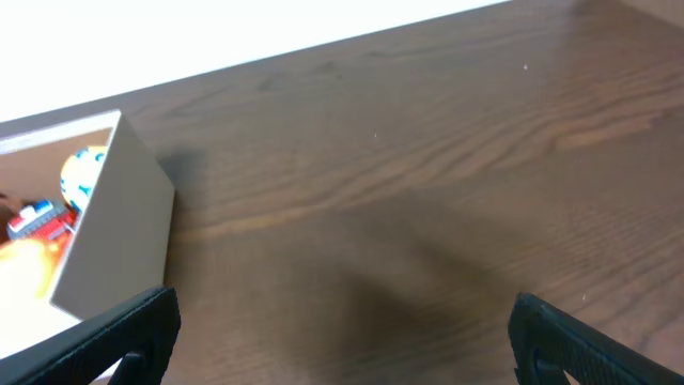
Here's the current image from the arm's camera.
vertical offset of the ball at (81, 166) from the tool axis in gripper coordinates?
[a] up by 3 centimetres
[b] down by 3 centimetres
b
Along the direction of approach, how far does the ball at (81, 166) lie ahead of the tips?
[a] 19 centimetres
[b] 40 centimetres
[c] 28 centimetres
a
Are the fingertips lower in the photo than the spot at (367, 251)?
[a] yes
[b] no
a
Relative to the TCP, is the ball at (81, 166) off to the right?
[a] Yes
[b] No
b
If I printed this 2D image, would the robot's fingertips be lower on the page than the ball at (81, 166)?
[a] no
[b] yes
b
